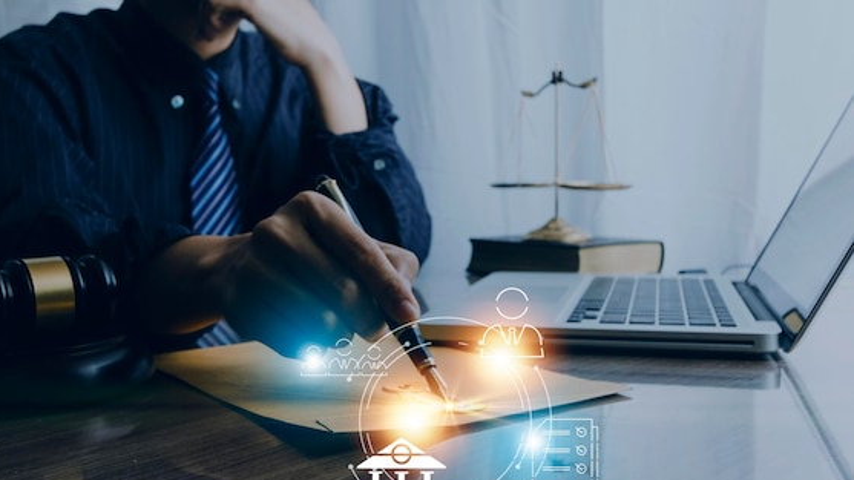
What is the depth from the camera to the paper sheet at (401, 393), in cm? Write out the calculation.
Edge pixels: (186, 384), (625, 387)
Actual size across the line of sight: about 20.9 cm
Apparent size = sqrt((625 - 186)^2 + (387 - 384)^2) = 439 px
Focal length: about 880 px
Depth = focal length * actual size / apparent size = 880 * 20.9 / 439 = 41.9 cm
